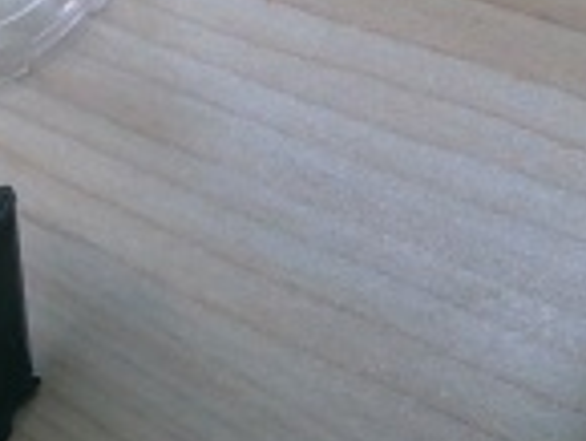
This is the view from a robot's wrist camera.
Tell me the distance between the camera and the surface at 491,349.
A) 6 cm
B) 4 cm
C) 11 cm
C)
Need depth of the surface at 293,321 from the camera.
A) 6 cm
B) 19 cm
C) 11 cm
C)
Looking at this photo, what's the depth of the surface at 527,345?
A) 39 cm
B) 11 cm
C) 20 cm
B)
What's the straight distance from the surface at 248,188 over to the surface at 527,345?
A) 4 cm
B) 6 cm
A)
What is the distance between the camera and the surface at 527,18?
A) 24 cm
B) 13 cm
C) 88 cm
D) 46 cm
B)
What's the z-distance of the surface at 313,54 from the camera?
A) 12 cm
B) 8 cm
A)
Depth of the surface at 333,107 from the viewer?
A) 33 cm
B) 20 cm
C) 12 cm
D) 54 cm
C)
